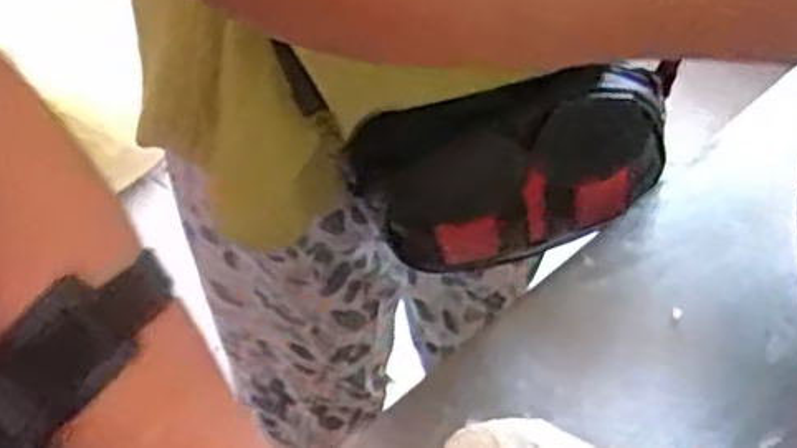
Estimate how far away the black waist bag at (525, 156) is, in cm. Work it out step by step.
Edges: (354, 192), (664, 120)
Actual size ~ 19.0 cm
Apparent size = sqrt((664 - 354)**2 + (192 - 120)**2) = 318 px
Focal length ~ 990 px
Depth = focal length * actual size / apparent size = 990 * 19.0 / 318 = 59.2 cm
